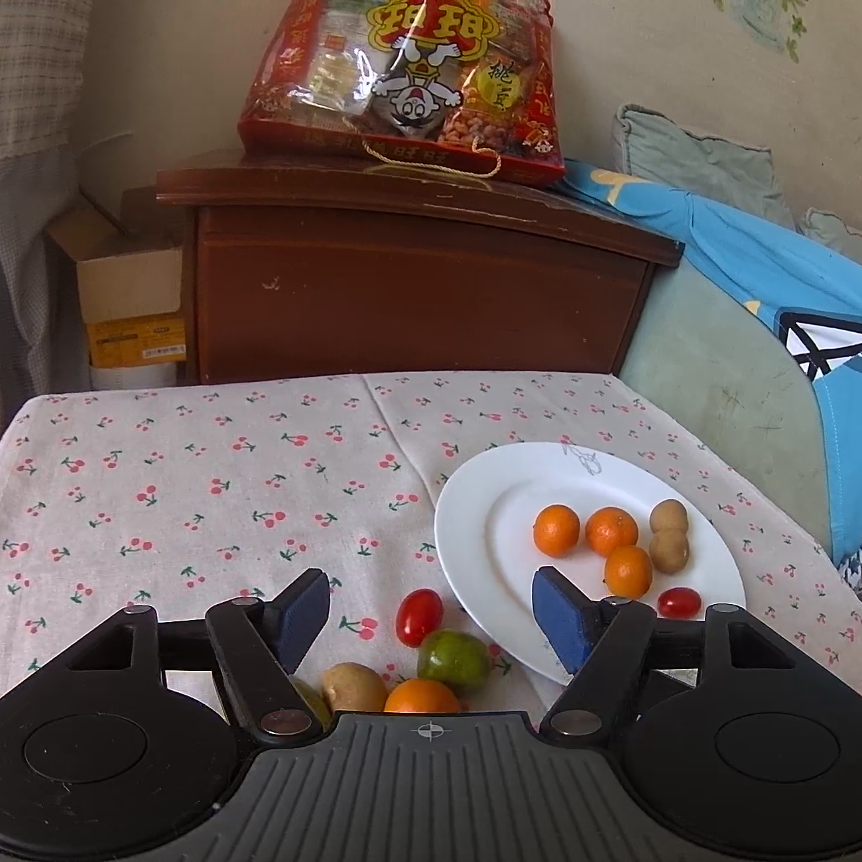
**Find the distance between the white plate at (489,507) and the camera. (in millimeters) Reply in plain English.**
The estimated depth of the white plate at (489,507) from the camera is 297 millimeters.

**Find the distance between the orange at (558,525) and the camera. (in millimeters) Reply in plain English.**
The estimated depth of the orange at (558,525) from the camera is 266 millimeters.

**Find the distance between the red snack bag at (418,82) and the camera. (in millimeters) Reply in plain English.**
The estimated depth of the red snack bag at (418,82) from the camera is 438 millimeters.

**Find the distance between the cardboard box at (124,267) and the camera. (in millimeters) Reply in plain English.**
The estimated depth of the cardboard box at (124,267) from the camera is 413 millimeters.

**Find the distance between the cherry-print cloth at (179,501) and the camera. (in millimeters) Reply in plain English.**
The estimated depth of the cherry-print cloth at (179,501) from the camera is 261 millimeters.

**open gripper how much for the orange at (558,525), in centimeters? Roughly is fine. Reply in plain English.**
For the orange at (558,525), the width is 3 centimeters.

